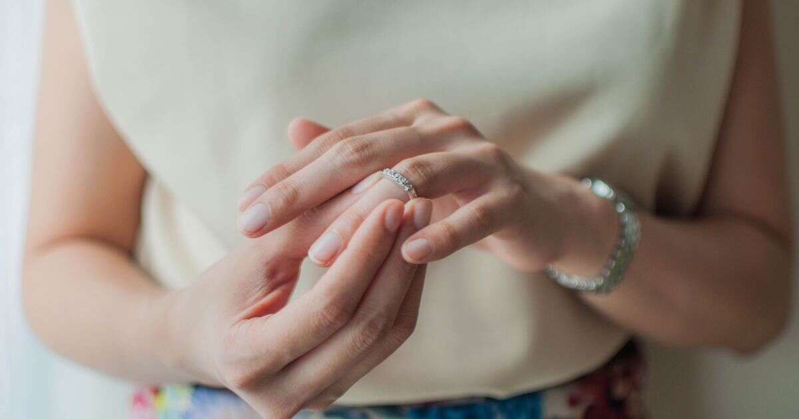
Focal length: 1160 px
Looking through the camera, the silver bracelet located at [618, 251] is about 62.9 centimetres away.
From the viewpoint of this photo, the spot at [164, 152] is 64.0 centimetres away.
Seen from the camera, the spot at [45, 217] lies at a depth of 67.3 centimetres.
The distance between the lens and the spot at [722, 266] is 67.4 centimetres.
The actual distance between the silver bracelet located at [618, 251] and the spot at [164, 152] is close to 25.6 centimetres.
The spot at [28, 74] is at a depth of 74.0 centimetres.
